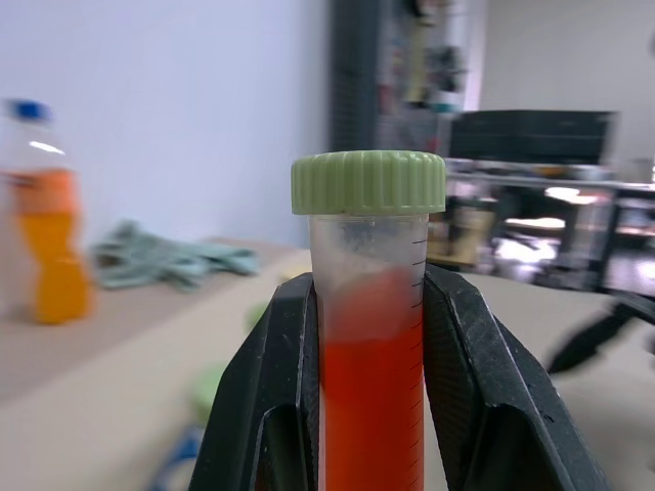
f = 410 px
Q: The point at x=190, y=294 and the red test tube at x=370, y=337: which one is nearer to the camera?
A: The red test tube at x=370, y=337
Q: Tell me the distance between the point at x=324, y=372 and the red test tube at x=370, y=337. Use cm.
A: Around 1.5cm
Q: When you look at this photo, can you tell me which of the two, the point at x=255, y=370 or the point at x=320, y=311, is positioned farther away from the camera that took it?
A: The point at x=320, y=311
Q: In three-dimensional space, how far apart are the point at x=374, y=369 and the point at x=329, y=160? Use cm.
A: Around 4.4cm
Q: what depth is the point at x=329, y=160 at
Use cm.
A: Around 7.6cm
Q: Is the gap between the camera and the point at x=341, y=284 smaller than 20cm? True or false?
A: True
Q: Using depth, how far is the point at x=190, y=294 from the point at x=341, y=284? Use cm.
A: Around 52.7cm
